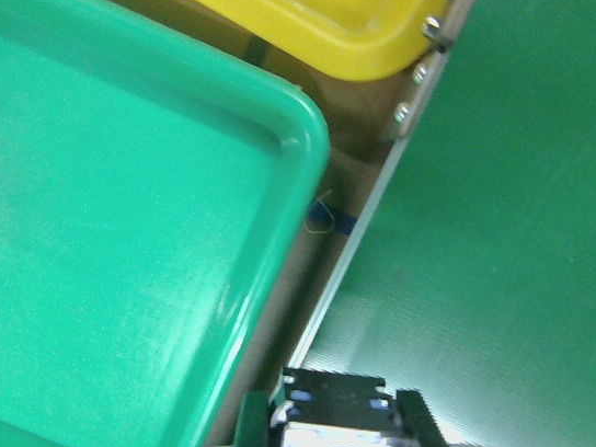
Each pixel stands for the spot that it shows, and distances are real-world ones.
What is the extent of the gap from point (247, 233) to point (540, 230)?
0.445ft

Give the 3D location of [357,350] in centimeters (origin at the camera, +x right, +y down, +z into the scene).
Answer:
(2.3, 4.9, 19.7)

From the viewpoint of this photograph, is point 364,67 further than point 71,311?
No

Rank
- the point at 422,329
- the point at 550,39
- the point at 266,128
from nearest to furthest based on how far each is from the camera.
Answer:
the point at 550,39, the point at 422,329, the point at 266,128

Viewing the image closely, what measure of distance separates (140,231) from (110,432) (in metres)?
0.117

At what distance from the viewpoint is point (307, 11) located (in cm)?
23.2

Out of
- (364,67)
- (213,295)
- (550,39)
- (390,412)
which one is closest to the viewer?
(390,412)

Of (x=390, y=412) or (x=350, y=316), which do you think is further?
(x=350, y=316)

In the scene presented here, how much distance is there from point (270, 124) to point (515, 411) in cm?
16.2

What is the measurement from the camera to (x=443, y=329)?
0.637 ft

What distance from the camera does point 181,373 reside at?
0.895 feet

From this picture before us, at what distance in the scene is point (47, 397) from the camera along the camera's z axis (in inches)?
10.91

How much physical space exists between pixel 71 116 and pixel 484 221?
197mm

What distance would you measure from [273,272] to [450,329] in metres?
0.085

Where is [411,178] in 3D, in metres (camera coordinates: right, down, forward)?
(0.041, -0.016, 0.184)

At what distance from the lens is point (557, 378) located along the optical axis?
0.195 meters

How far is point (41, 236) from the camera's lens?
26.1cm

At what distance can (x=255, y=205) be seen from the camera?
25.5 cm

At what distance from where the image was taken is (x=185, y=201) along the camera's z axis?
255mm

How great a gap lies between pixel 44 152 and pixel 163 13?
0.090 metres

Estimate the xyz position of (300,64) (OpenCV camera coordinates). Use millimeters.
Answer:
(1, -76, 243)

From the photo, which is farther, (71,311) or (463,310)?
(71,311)

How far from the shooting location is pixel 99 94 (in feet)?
0.808
